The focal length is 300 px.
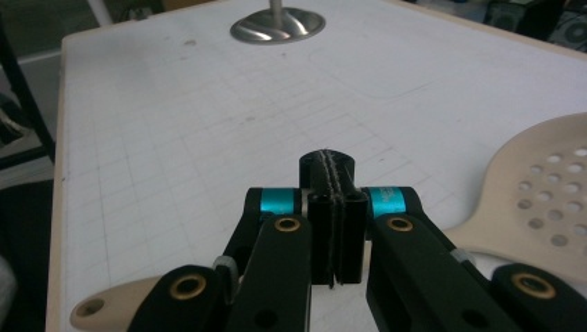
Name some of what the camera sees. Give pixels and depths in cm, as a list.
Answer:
- metal stand [277, 24]: 44.9 cm

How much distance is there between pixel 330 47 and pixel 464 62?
16.0 centimetres

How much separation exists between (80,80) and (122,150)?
19.0 centimetres

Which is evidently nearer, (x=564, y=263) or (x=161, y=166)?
(x=564, y=263)

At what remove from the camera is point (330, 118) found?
0.28 metres

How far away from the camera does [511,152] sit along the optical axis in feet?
0.61

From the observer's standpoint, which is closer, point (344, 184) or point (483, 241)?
point (344, 184)

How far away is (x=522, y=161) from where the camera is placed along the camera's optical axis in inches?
7.19

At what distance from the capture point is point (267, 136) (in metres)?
0.26

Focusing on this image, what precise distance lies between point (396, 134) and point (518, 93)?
0.453 ft

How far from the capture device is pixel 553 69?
30.9 cm

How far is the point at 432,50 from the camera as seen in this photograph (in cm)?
36.3

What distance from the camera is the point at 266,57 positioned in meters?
0.38

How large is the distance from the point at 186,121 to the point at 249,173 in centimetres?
10.5

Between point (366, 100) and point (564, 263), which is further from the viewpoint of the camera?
point (366, 100)

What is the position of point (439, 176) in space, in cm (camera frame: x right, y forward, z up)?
(10.5, 21.5, -0.8)

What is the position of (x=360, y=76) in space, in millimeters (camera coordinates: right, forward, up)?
(74, 329, 97)

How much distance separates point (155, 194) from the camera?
22.3 centimetres
